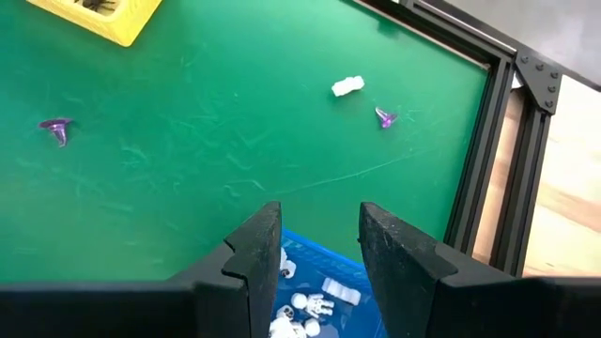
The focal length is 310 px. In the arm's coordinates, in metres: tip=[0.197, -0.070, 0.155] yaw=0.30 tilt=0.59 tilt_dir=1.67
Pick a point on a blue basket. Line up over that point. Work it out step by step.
Blue basket: pixel (310, 272)
Going straight down, the gripper lands at: (286, 229)
Error right in the picture ~ 0.019 m
Error up in the picture ~ -0.036 m
Picture right, in the arm's axes = (cos(yaw), sin(yaw)) = (cos(0.30), sin(0.30)) = (0.955, 0.296)
Picture up, in the arm's axes = (-sin(yaw), cos(yaw)) = (-0.296, 0.955)
Move = error right * picture right + error up * picture up = 0.019 * (0.955, 0.296) + (-0.036) * (-0.296, 0.955) = (0.029, -0.029) m
New position = tip + move = (0.197, -0.070) + (0.029, -0.029) = (0.226, -0.099) m
Length of the move = sqrt(0.029**2 + (-0.029)**2) = 0.041 m
Lined up before the move (within 0.02 m)? 0.041 >= 0.02, so no
